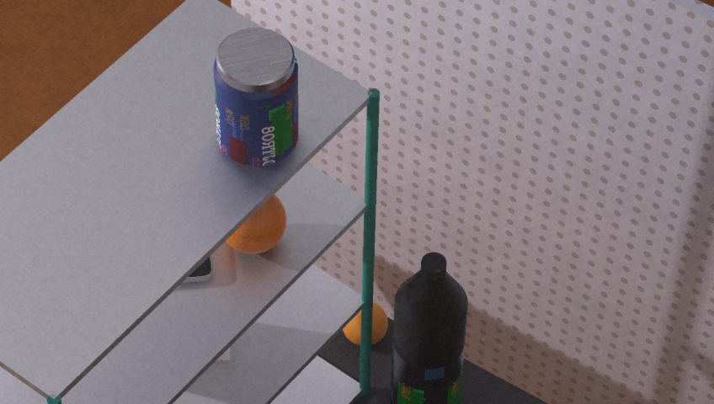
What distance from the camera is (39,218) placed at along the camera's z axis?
95.73 inches

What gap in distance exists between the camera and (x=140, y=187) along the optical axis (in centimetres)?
245.9

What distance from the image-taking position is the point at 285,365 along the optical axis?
277.9 cm

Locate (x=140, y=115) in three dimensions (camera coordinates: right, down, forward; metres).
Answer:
(-0.234, -0.093, 2.521)

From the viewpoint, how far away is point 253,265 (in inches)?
103.71

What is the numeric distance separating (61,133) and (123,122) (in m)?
0.067

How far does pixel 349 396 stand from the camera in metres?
2.981

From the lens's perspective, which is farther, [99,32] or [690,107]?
[99,32]

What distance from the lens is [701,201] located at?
2.980 m

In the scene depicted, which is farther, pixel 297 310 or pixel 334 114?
pixel 297 310

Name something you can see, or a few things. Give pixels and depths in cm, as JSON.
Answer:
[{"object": "jar", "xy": [256, 97], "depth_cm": 238.9}]

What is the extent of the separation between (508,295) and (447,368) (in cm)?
54.8

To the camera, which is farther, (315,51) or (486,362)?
(486,362)

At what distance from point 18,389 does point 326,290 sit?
470 mm

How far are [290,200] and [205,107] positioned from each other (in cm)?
21.1

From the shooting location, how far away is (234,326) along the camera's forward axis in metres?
2.582

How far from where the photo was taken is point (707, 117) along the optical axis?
2.864 metres

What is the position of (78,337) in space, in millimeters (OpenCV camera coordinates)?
(-278, 136, 2338)
